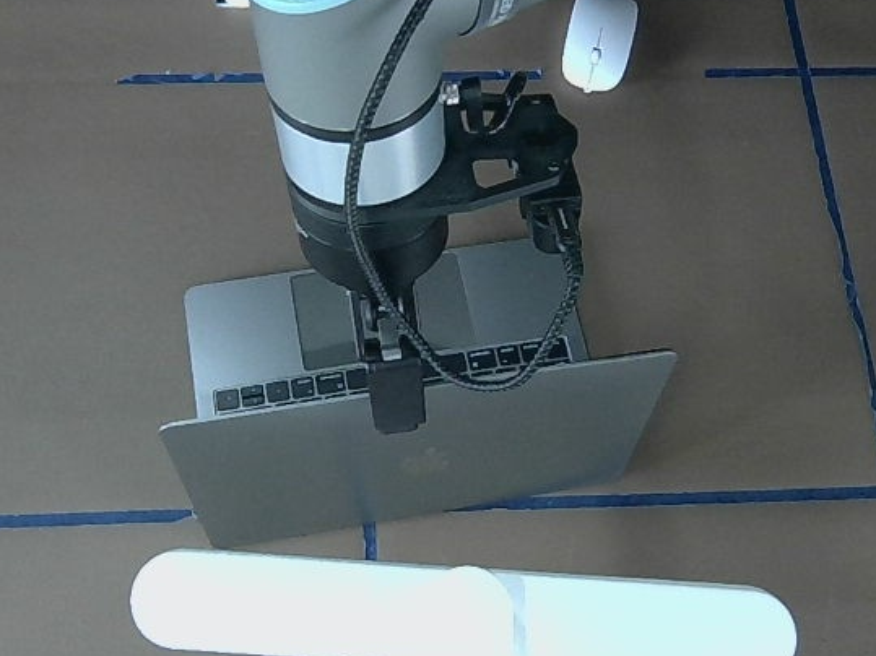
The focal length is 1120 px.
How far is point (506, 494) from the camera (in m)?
0.842
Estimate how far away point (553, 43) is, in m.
1.015
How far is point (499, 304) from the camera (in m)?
0.897
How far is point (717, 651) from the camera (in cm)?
46.3
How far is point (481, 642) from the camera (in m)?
0.448
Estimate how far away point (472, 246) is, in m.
0.924
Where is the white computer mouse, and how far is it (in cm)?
(602, 23), 100.7 cm
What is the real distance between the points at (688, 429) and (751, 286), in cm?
14.1
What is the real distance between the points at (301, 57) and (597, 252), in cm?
52.8
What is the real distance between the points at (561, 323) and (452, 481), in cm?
15.7
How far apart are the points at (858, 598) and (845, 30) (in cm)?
54.3
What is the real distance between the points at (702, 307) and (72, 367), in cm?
50.6
